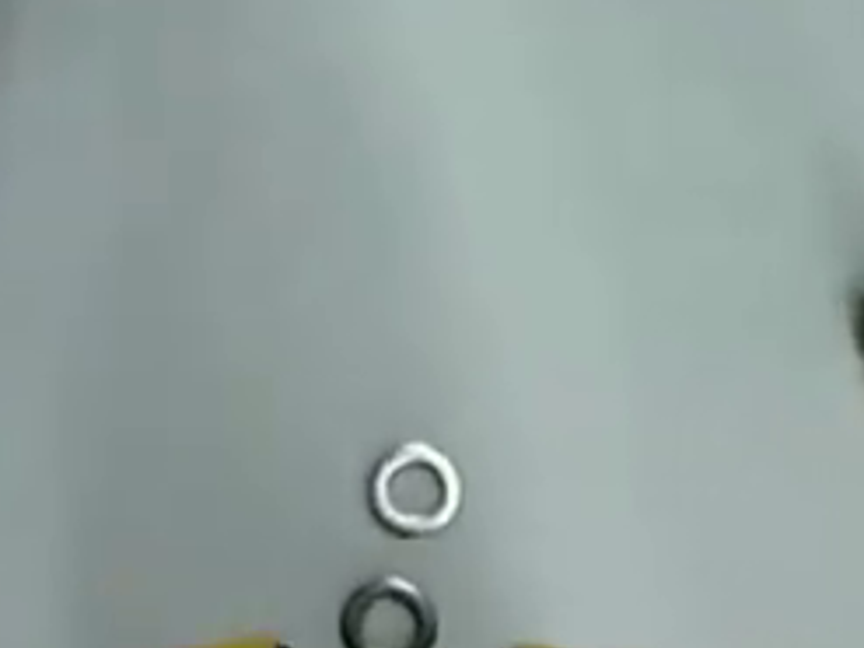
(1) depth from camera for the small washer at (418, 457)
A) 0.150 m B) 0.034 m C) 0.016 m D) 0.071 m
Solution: A
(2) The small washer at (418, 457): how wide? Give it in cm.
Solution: 1.8 cm.
